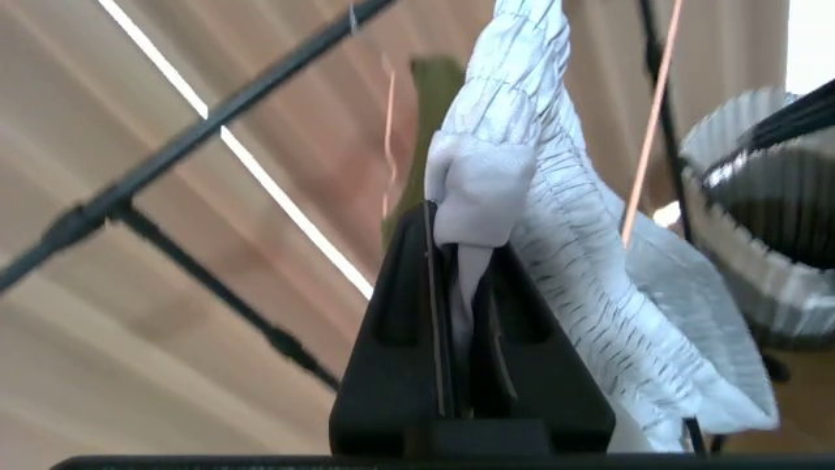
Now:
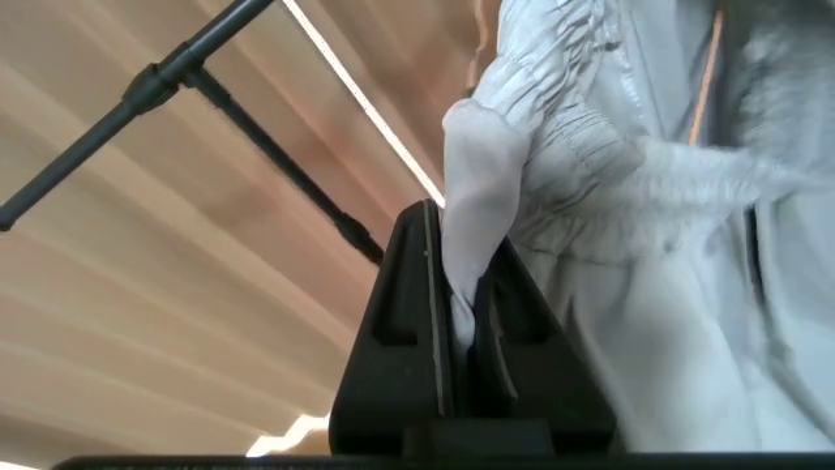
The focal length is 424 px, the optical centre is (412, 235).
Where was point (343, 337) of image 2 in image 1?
[281, 444]
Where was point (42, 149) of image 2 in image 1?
out of view
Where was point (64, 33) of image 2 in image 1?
out of view
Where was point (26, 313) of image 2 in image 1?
out of view
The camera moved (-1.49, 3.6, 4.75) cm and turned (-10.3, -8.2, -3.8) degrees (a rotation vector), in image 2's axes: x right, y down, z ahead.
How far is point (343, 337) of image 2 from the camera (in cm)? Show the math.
Match in image 1: (281, 444)
Lens distortion: small
Corrected for the turn = (281, 444) rotated by (10.3, 8.2, 3.8) degrees = (342, 345)
Shift in y = 345 − 337 = 8 px, too small to triangulate
Depth by eye ≈ 101.2 cm
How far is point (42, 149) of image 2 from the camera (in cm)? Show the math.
Match in image 1: out of view, so can't triangulate
Depth by eye ≈ 59.1 cm
